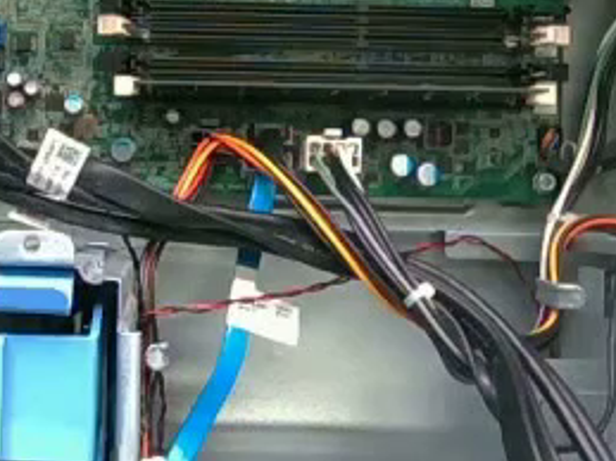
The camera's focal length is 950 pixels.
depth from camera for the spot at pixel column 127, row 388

20.3 cm.

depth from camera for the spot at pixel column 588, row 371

30.9 cm.

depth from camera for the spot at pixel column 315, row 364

36.1 cm.

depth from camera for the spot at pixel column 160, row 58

32.1 cm.

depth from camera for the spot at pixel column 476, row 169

34.9 cm.

